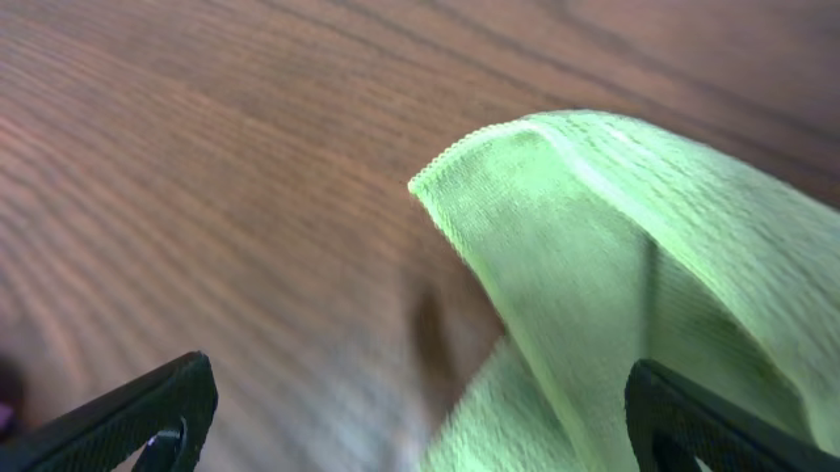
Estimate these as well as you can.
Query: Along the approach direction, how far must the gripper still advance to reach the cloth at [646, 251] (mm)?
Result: About 52 millimetres
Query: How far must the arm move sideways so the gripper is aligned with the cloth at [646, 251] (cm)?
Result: 7 centimetres right
